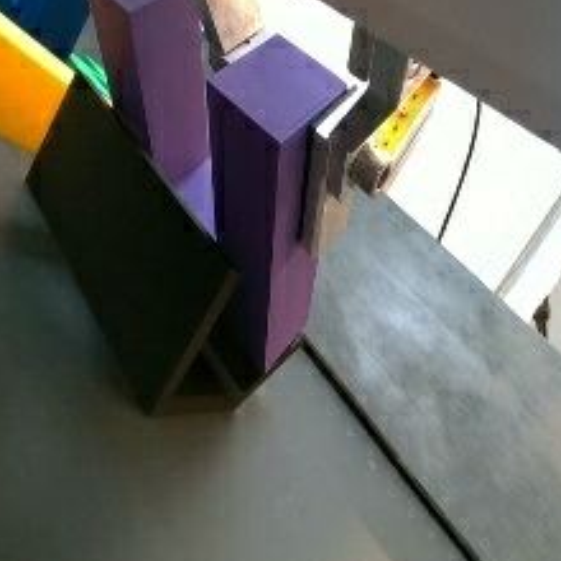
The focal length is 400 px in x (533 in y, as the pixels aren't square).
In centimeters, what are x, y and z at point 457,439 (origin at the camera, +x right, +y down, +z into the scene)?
(14.3, 9.7, 33.1)

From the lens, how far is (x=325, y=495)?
0.635 feet

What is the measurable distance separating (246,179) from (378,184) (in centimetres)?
4.7

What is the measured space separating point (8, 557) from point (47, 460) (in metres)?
0.022

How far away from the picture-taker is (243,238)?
162 mm

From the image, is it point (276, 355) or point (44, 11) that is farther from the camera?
point (44, 11)

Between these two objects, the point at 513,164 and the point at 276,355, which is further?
the point at 513,164

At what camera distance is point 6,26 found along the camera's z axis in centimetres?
19.0

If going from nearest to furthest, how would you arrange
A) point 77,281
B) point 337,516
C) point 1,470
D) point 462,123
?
point 1,470 → point 77,281 → point 337,516 → point 462,123

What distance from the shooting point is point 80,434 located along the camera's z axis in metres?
0.107

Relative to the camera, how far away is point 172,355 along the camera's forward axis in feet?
0.437

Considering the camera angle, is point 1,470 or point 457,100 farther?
point 457,100

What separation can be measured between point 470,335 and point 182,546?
35.1cm

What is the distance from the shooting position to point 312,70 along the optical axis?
0.486 feet

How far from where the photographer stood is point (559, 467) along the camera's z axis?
1.089 feet

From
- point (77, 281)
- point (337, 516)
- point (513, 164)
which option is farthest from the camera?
point (513, 164)

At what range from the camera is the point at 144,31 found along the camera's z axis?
0.169 m

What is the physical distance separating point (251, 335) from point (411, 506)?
16.8 cm

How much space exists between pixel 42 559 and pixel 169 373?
59 mm

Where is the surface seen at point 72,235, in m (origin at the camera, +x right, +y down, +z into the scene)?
(-0.088, -0.014, 0.164)

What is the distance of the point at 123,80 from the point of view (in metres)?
0.190

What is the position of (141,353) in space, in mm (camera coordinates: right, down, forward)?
(-49, 19, 139)

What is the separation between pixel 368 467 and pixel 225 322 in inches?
5.48
